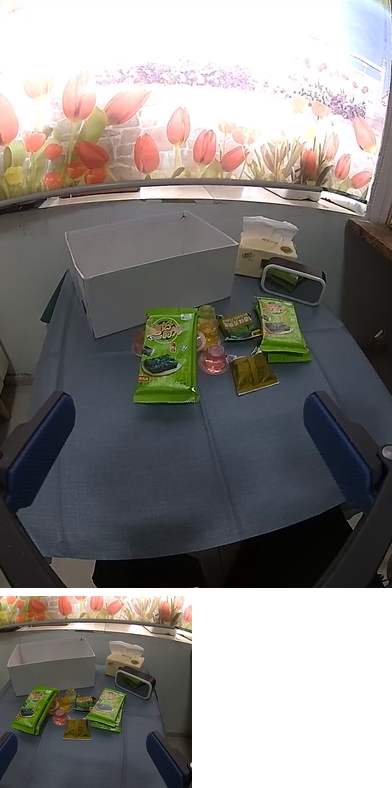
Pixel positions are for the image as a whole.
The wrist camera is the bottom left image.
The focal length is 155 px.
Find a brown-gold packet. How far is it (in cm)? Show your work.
Location: (78, 728)
Edges: (65, 729), (88, 729)
Size in the image = 88 − 65 = 23 px
Actual size ≈ 5.9 cm
Distance from the camera = focal length × actual size / size in the image = 155 × 5.9 / 23 = 39.8 cm
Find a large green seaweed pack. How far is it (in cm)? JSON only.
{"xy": [34, 709], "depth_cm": 40.2}
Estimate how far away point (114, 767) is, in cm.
31.4
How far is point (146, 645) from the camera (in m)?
0.686
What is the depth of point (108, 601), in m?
0.600
